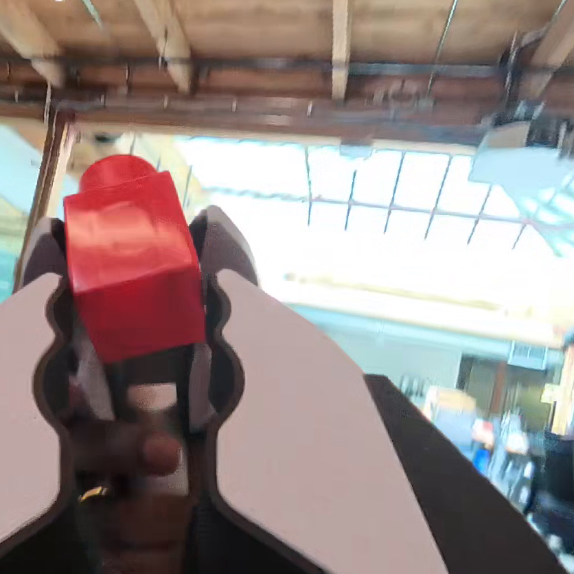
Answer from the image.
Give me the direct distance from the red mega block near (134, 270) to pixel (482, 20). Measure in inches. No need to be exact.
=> 173 inches.
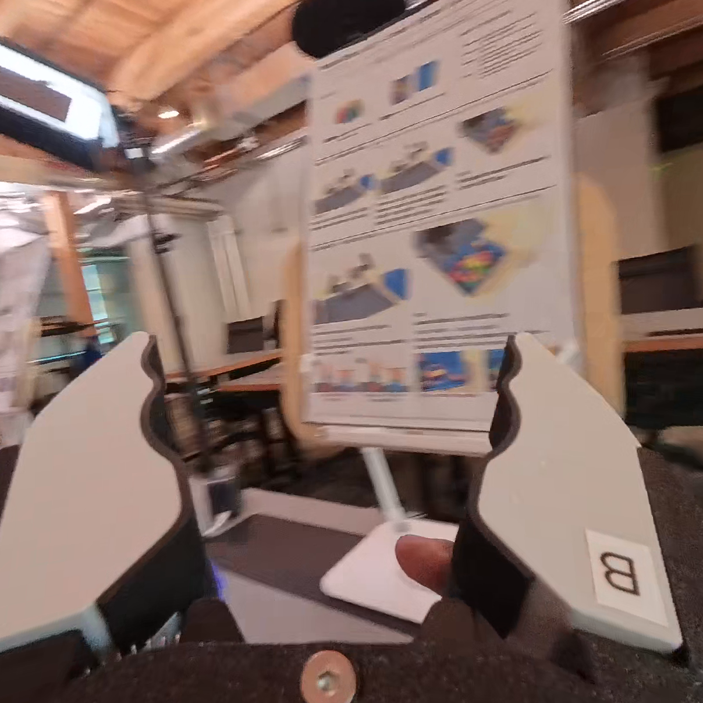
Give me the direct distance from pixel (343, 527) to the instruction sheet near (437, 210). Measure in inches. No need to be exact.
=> 16 inches.
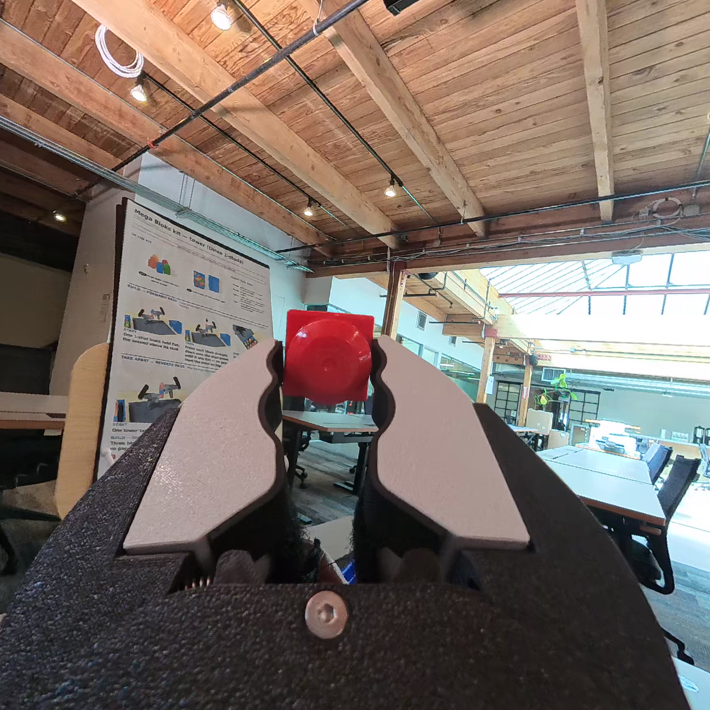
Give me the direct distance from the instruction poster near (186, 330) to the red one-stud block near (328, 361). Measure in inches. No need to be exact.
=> 20 inches.
